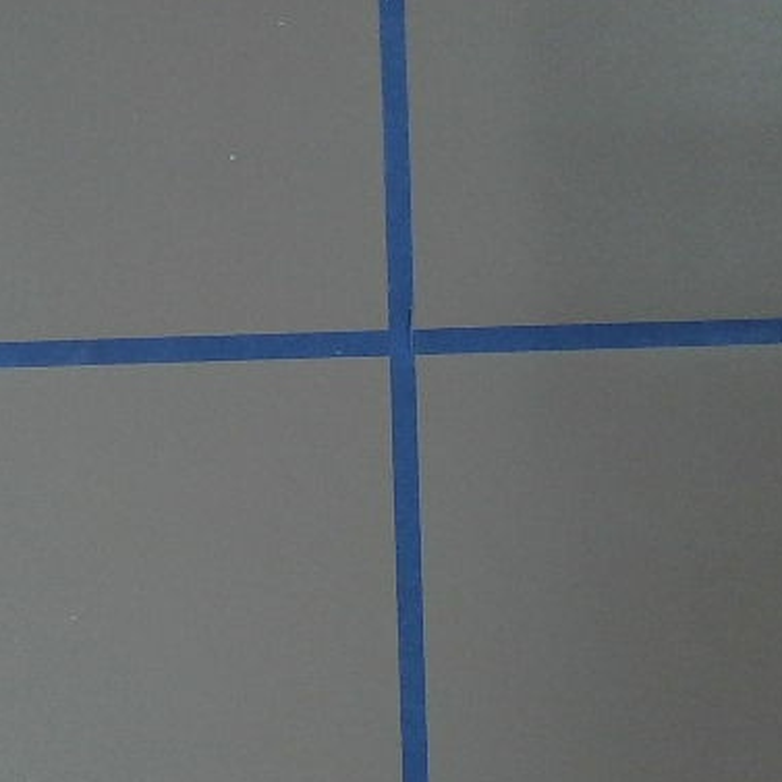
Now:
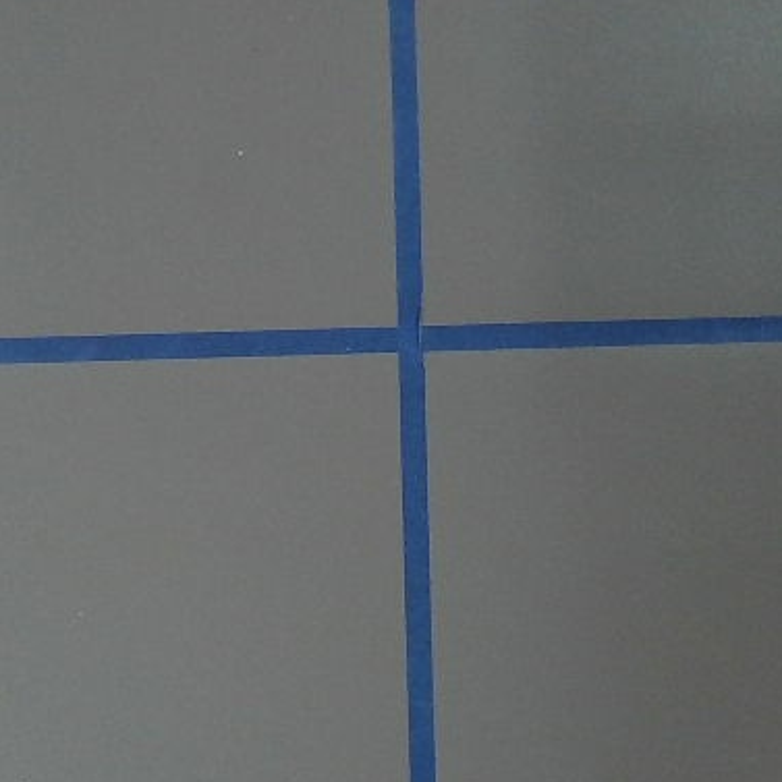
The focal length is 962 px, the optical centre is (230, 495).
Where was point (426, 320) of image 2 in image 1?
[416, 324]
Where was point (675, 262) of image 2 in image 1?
[665, 265]
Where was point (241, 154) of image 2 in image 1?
[233, 159]
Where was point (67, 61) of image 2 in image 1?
[59, 66]
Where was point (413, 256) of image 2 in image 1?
[404, 259]
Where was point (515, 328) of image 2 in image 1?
[506, 331]
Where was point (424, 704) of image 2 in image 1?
[416, 706]
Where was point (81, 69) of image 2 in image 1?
[73, 74]
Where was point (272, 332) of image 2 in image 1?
[264, 336]
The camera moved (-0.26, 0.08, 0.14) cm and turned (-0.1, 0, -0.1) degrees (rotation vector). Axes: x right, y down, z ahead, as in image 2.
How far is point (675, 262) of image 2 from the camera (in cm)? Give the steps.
Match in image 1: (665, 265)
Lens distortion: small
With the camera's turn undone = (665, 265) rotated by (0.1, 0, 0.1) degrees = (666, 264)
Parallax in x = 666 - 675 = -9 px, too small to triangulate
Estimated depth: about 36.7 cm
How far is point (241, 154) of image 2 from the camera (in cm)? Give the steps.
Match in image 1: (233, 159)
Lens distortion: small
With the camera's turn undone = (233, 159) rotated by (0.1, 0, 0.1) degrees = (234, 157)
Parallax in x = 234 - 241 = -7 px, too small to triangulate
Estimated depth: about 36.8 cm
